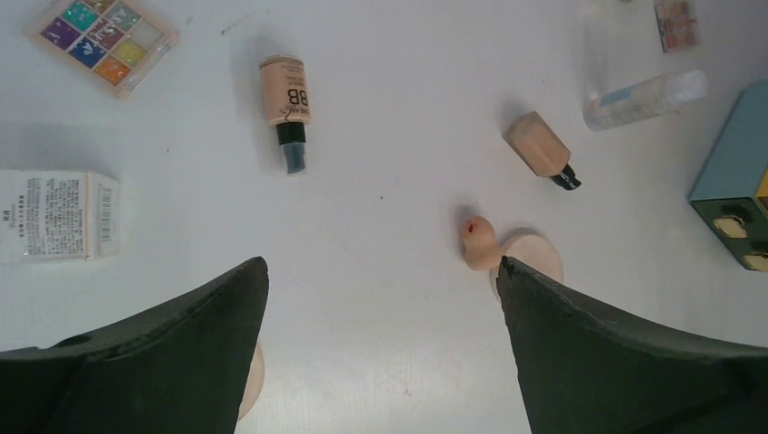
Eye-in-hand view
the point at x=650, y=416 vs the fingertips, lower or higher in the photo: lower
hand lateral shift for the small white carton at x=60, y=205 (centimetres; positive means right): -19.7
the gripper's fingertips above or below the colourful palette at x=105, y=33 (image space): below
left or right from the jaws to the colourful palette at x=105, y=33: left
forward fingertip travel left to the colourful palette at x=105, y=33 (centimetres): 21.3
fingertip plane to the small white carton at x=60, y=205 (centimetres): 7.5
